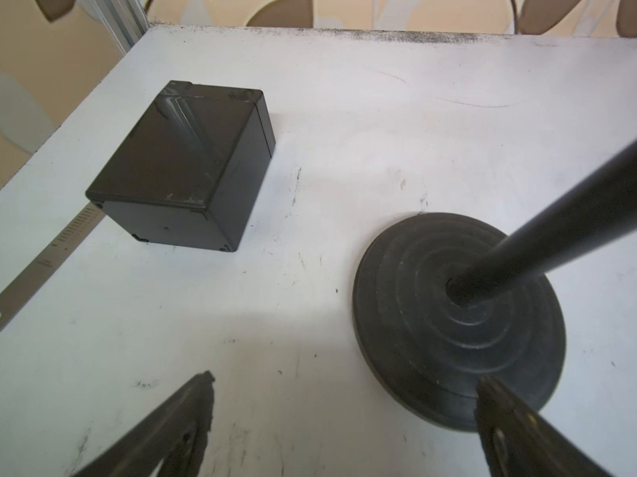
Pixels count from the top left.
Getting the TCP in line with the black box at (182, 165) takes 9.4 centimeters left and 5.4 centimeters up.
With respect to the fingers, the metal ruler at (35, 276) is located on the left.
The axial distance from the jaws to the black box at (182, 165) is 9.3 centimeters.
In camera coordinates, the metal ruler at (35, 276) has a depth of 16.6 centimeters.
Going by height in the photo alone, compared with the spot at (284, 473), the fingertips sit higher.
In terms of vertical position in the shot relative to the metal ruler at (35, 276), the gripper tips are further down.
